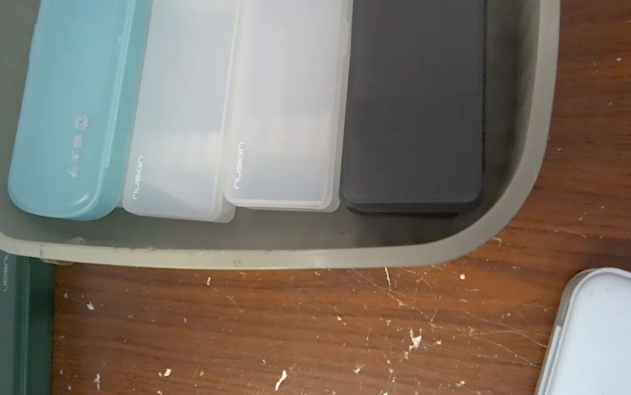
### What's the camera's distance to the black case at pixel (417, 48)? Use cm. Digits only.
21.9

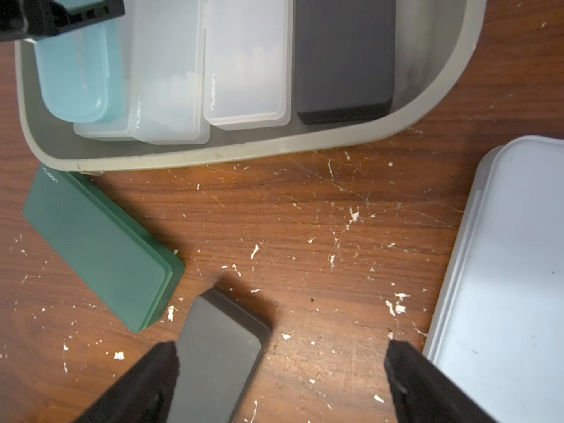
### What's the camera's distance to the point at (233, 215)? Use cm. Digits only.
23.4

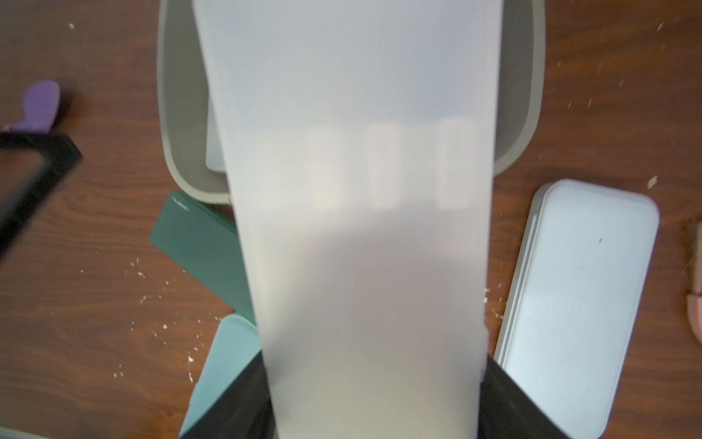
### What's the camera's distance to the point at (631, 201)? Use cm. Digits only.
21.2

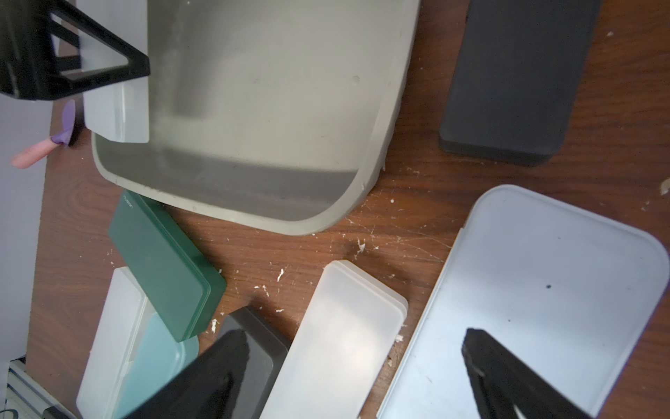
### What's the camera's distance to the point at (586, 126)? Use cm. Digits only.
14.8

